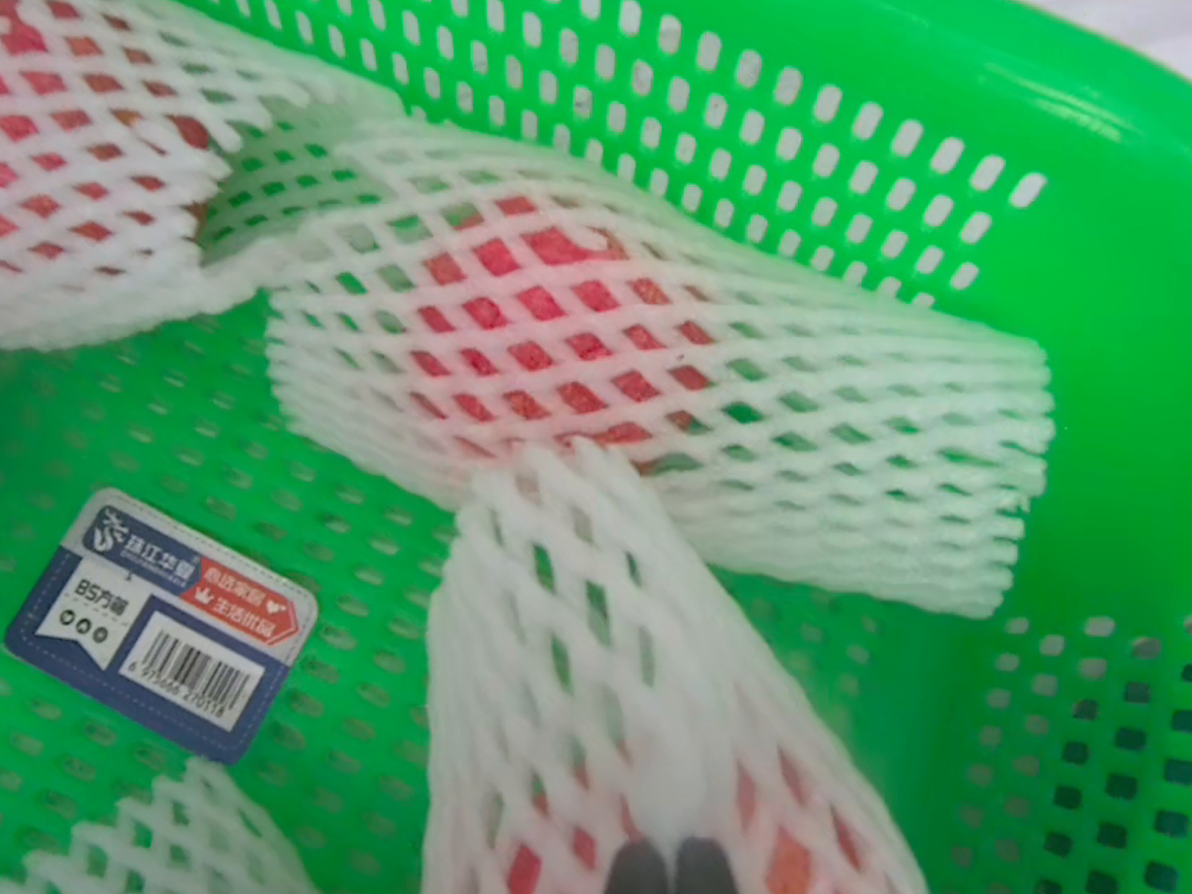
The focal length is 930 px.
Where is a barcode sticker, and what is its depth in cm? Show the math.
Location: (161, 621)
Endpoints: (50, 562), (279, 686)
Span in pixels = sqrt((279 - 50)^2 + (686 - 562)^2) = 260 px
Physical span ≈ 5.4 cm
Distance from the camera = focal length * physical span / span in pixels = 930 * 5.4 / 260 = 19.3 cm
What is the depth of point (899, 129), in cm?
15.4
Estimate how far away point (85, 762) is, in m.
0.183
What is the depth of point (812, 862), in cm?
9.5
